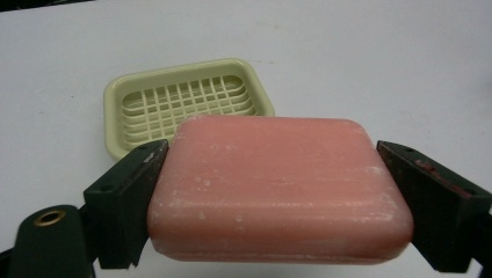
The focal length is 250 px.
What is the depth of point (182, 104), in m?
0.210
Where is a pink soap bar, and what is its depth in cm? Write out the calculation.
Pixel: (277, 192)
Opposite edges: (157, 187), (399, 191)
Apparent size = sqrt((399 - 157)**2 + (191 - 187)**2) = 242 px
Physical size ~ 7.1 cm
Depth = focal length * physical size / apparent size = 250 * 7.1 / 242 = 7.3 cm
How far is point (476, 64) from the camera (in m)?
0.299
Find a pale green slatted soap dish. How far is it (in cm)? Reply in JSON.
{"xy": [152, 97], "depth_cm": 21.8}
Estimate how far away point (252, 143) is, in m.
0.085
